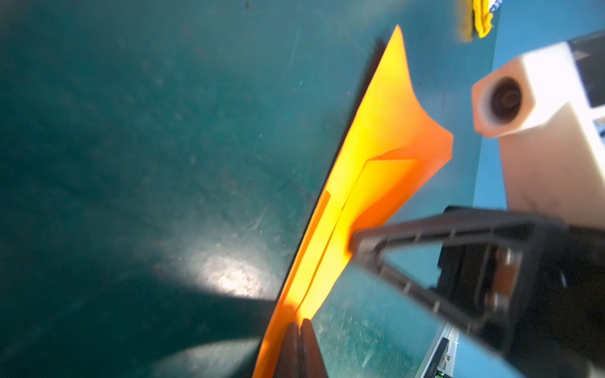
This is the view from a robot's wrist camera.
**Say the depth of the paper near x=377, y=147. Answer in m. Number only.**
0.128

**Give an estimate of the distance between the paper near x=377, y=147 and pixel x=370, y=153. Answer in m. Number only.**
0.008

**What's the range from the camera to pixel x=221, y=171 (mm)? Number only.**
65

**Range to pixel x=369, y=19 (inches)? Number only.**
4.3

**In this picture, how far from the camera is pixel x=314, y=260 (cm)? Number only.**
10.2

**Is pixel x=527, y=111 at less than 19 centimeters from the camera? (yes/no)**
yes

